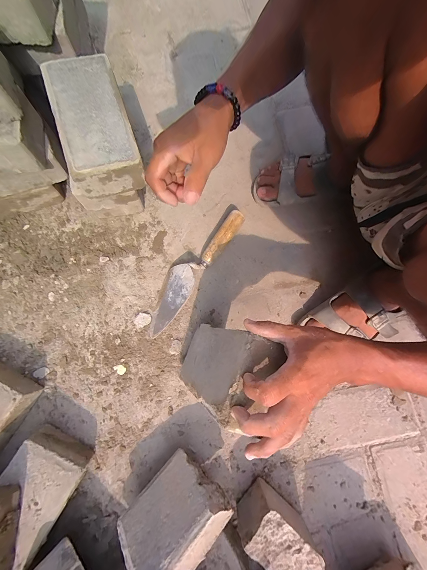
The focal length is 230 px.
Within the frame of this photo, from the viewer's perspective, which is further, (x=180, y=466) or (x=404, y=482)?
(x=404, y=482)

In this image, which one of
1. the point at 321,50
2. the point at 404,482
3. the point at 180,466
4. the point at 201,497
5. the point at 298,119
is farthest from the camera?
the point at 298,119

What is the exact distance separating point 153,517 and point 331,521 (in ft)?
1.026

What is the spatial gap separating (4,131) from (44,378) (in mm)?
406

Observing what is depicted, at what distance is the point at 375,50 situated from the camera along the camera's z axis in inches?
7.08

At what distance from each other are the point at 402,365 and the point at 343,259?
0.287 m

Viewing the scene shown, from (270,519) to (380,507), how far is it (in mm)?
232

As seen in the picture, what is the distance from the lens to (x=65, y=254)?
1.590 feet

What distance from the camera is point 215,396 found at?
276 millimetres

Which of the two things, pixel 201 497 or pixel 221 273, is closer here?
pixel 201 497

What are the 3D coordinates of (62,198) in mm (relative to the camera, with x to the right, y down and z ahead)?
(-321, -185, 492)

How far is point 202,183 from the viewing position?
26.5 cm

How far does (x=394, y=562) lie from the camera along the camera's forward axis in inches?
14.13

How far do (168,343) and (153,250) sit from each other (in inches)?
7.87

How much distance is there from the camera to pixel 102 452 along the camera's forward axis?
416mm

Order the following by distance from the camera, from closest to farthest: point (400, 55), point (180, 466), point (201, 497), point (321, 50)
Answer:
point (400, 55)
point (321, 50)
point (201, 497)
point (180, 466)

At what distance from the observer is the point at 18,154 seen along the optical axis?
0.346 metres

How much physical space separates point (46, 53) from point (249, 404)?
60.9 cm

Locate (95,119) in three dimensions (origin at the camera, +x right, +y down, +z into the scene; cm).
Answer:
(-17.5, -24.4, 34.1)

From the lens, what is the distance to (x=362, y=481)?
1.359ft

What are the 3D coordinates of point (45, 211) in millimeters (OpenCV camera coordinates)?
(-361, -157, 494)

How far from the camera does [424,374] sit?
24.0 cm

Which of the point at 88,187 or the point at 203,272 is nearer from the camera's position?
the point at 88,187
